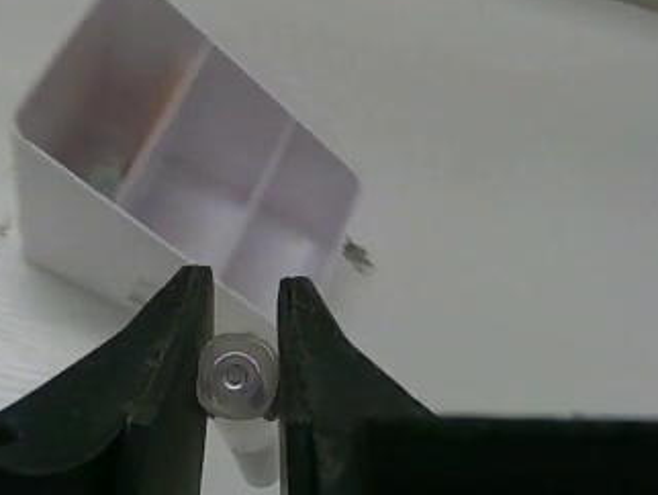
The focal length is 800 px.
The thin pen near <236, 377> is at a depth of 12 cm.
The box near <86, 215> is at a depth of 32 cm.
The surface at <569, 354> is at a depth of 49 cm.
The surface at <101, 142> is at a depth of 40 cm.
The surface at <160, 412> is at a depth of 9 cm.
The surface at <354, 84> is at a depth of 51 cm.
